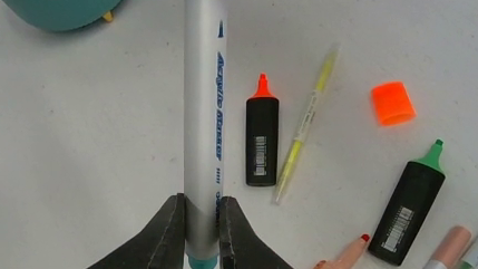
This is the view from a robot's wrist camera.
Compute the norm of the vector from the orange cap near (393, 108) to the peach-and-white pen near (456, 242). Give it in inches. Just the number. 4.3
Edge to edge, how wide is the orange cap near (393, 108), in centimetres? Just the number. 2.7
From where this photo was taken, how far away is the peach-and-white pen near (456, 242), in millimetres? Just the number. 293
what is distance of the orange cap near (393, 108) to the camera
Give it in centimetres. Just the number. 33.8
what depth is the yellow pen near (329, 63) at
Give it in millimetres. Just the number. 377
